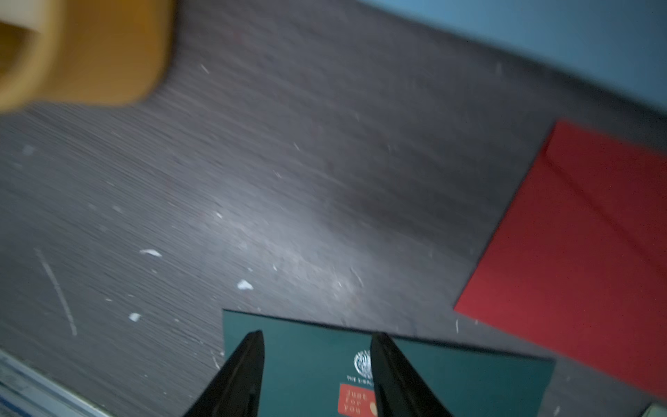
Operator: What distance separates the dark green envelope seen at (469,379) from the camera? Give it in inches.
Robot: 6 in
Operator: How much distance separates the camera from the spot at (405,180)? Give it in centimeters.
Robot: 13 cm
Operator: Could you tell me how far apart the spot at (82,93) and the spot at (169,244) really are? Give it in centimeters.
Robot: 9 cm
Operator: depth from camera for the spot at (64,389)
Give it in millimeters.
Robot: 227 mm
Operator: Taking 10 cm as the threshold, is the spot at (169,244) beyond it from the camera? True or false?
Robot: True
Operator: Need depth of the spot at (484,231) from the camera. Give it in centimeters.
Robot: 13 cm
